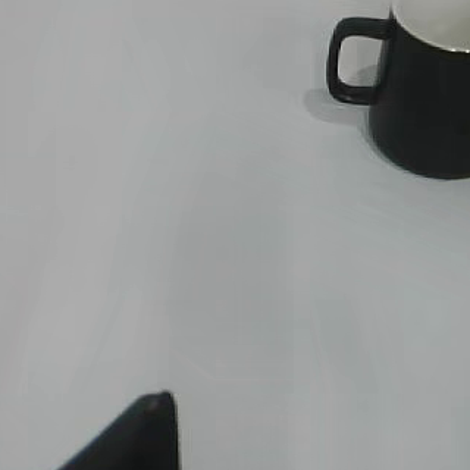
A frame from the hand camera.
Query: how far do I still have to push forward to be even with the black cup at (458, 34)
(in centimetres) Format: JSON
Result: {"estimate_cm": 35.7}
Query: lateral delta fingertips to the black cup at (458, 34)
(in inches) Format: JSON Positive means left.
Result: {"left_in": -3.4}
